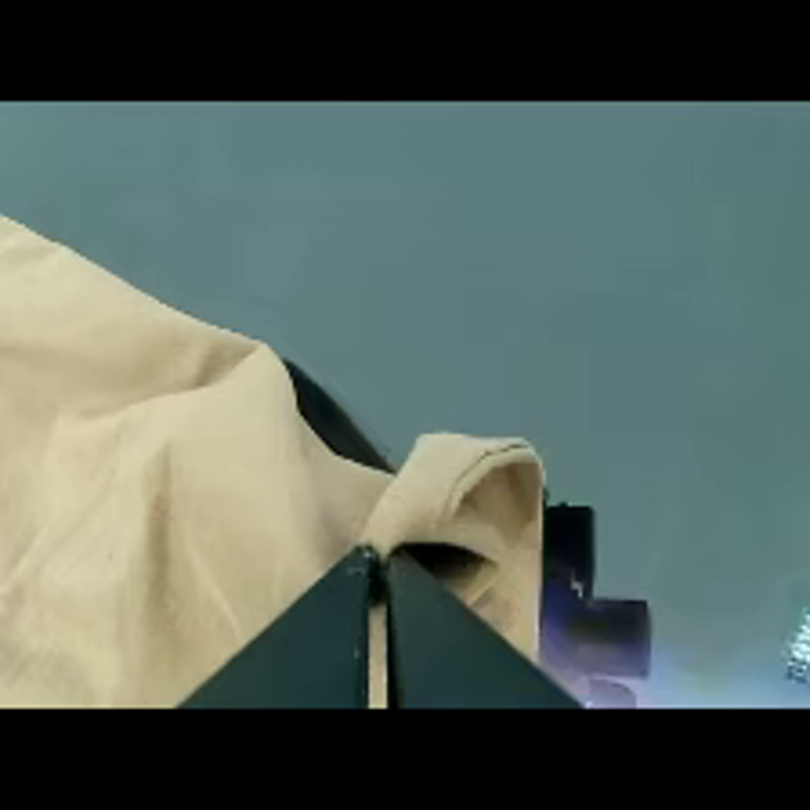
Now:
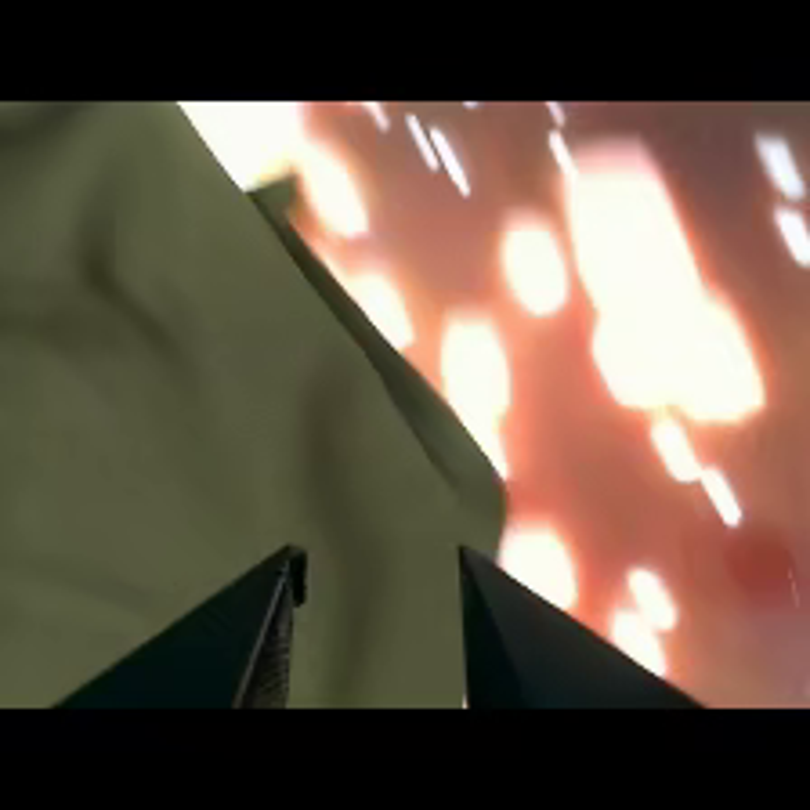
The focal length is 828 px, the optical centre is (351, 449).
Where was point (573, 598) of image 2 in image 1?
out of view
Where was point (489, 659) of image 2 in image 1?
on the gripper
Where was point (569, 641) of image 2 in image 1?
on the gripper
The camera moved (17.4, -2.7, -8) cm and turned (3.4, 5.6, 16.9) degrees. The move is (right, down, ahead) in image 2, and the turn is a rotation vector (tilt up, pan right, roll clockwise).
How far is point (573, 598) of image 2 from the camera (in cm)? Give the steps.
Match in image 1: out of view, so can't triangulate
Depth by eye ~ 35.1 cm
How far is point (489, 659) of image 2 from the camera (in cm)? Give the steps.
Match in image 1: it moves with the camera, so can't triangulate
Depth by eye ~ 13.6 cm
